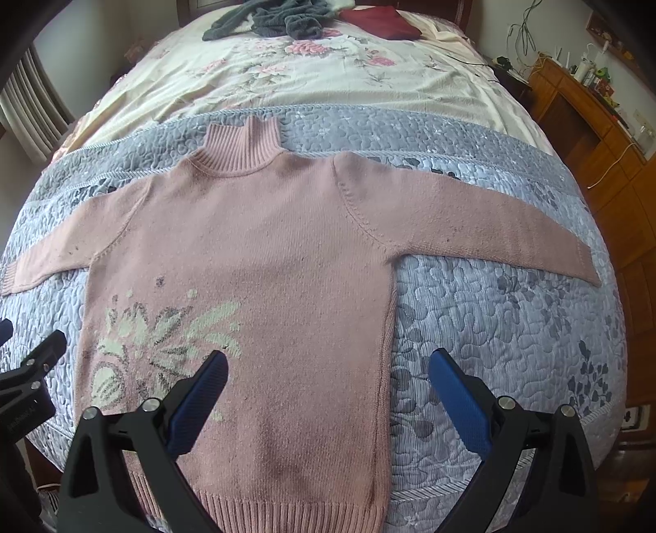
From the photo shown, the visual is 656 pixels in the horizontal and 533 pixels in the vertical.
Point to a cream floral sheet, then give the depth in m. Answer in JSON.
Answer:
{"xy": [328, 74], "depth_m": 0.494}

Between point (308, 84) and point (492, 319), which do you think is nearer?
point (492, 319)

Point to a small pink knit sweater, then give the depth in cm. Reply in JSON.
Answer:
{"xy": [267, 254], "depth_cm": 29.5}

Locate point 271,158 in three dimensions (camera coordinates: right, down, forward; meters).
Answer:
(-0.088, -0.186, 0.351)

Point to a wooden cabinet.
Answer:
[591,122]

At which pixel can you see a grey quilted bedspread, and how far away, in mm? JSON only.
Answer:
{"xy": [492, 320], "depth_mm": 258}

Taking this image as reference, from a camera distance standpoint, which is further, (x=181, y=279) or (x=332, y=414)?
(x=181, y=279)

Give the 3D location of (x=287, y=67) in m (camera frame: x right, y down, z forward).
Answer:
(-0.114, -0.593, 0.511)

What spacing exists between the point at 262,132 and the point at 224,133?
0.261 ft

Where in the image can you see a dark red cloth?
(381, 20)

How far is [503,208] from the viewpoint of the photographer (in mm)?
318

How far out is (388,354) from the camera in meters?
0.240

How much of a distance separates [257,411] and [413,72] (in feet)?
2.786

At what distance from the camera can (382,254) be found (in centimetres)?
28.7

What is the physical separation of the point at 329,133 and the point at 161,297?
37.5 centimetres

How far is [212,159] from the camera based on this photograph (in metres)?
0.356

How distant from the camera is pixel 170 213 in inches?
12.71

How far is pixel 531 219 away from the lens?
0.311m

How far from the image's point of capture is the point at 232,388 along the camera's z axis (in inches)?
9.05

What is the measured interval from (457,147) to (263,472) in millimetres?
564

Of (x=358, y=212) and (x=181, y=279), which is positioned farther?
(x=358, y=212)

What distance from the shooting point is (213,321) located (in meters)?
0.259
